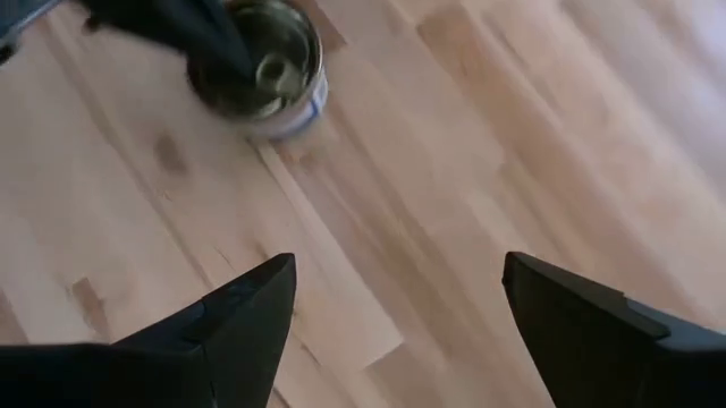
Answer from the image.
[INFO] pixel (117, 320) depth from viewpoint: 25.4 cm
[INFO] 3D distance between pixel (708, 83) and pixel (301, 116): 27.6 cm
[INFO] camera range to pixel (365, 183): 25.4 cm
[INFO] pixel (245, 20) to pixel (117, 320) dist: 22.1 cm
[INFO] pixel (396, 170) depth from viewpoint: 25.3 cm
[INFO] distance camera to pixel (245, 20): 23.3 cm
